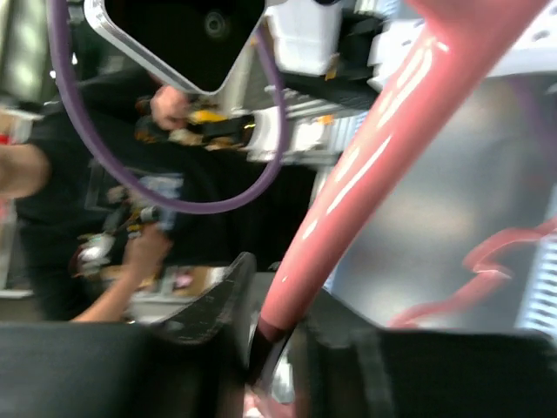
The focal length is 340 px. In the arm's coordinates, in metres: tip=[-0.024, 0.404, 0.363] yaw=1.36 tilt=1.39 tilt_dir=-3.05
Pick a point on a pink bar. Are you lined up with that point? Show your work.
Pink bar: pixel (392, 148)
Where the gripper would land if lowered straight down: right of the picture
Gap right in the picture ≈ 0.091 m (measured parallel to the ground, though from here the point appears left of the landing spot)
Gap up in the picture ≈ 0.001 m
Picture right, in the arm's axes = (cos(yaw), sin(yaw)) = (cos(1.36), sin(1.36)) = (0.209, 0.978)
Picture up, in the arm's axes = (-sin(yaw), cos(yaw)) = (-0.978, 0.209)
Move = gap right · picture right + gap up · picture up = 0.091 · (0.209, 0.978) + 0.001 · (-0.978, 0.209) = (0.018, 0.089) m
Goal = tip + move = (-0.024, 0.404) + (0.018, 0.089) = (-0.006, 0.493) m
Length of the move = √(0.018² + 0.089²) = 0.091 m
Lined up (within 0.02 m)? 0.091 ≥ 0.02, so no
